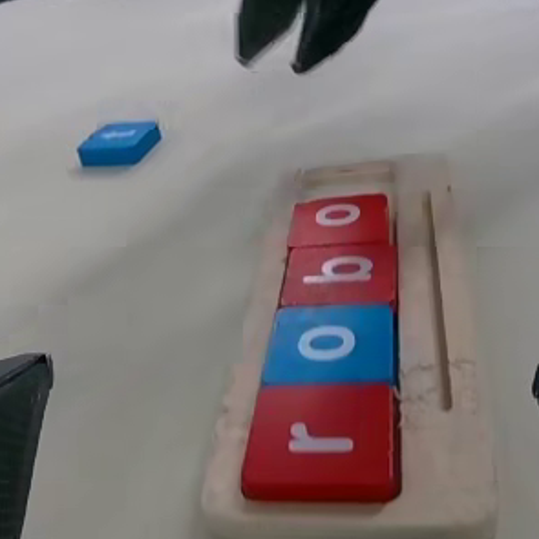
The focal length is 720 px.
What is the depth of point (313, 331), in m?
0.179
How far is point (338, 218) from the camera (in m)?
0.227
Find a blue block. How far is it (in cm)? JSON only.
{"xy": [322, 344], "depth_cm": 17.4}
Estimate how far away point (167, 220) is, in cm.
27.2
